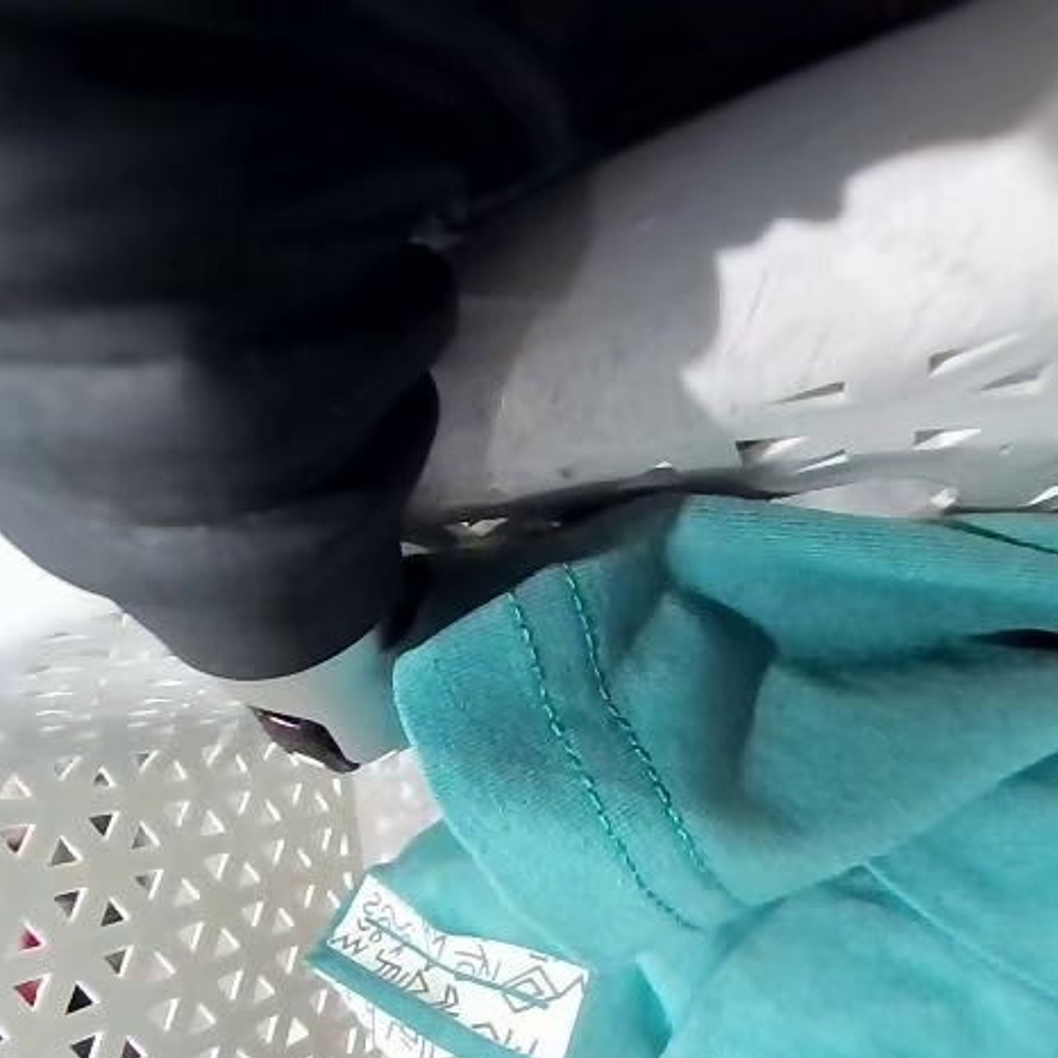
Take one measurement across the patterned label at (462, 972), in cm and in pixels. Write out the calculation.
True span ≈ 5.6 cm
Opposite edges: (341, 920), (575, 1021)
Span in the image = √((575 − 341)² + (1021 − 920)²) = 255 px
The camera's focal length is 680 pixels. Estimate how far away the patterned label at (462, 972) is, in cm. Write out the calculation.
Depth = focal length × true span / span in the image = 680 × 5.6 / 255 = 14.9 cm
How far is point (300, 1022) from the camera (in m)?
0.225
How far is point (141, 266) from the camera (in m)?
0.038
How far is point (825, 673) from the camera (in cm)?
8.8
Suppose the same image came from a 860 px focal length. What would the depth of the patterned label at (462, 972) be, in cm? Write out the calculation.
Depth = focal length × true span / span in the image = 860 × 5.6 / 255 = 18.9 cm
